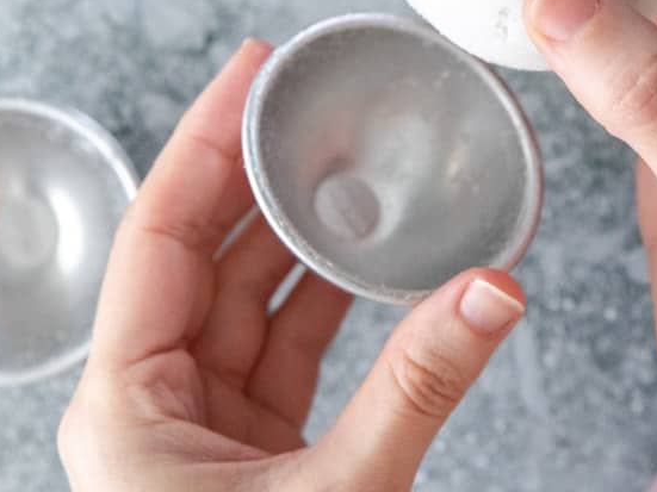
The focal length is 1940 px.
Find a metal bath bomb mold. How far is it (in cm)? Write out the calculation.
Pixel: (391, 156)
Opposite edges: (262, 70), (525, 248)
Size in the image = √((525 - 262)² + (248 - 70)²) = 318 px
Physical size ≈ 6.8 cm
Depth = focal length × physical size / size in the image = 1940 × 6.8 / 318 = 41.5 cm
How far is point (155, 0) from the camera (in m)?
0.463
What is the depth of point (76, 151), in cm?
45.5
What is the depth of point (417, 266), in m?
0.412
